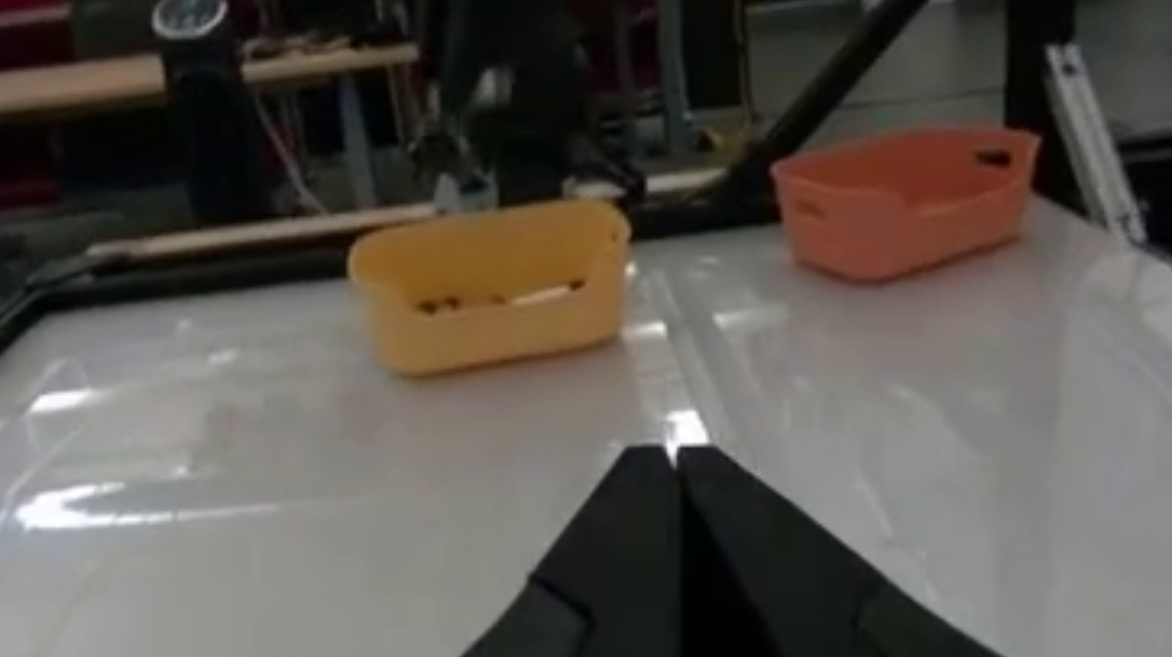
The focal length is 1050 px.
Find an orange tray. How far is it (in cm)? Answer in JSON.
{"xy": [891, 205], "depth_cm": 59.3}
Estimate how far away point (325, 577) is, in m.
0.408
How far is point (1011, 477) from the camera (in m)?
0.417
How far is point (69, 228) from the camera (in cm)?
347.5
